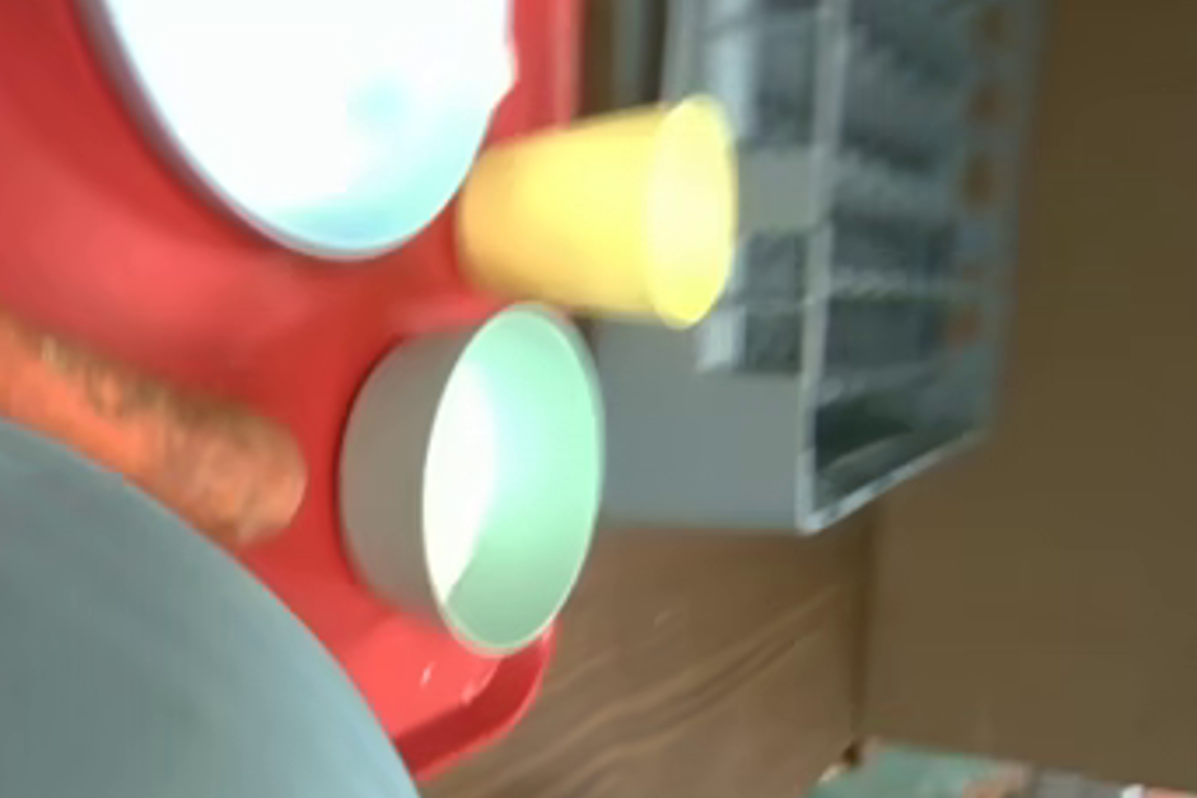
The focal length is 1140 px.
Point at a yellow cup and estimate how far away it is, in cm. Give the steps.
Location: (593, 197)
Edges: (596, 120), (596, 309)
Size in the image = 309 - 120 = 189 px
Real size ~ 6.2 cm
Depth = focal length * real size / size in the image = 1140 * 6.2 / 189 = 37.4 cm
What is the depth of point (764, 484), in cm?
49.8
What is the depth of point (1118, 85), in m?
0.818
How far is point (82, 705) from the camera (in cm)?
6.3
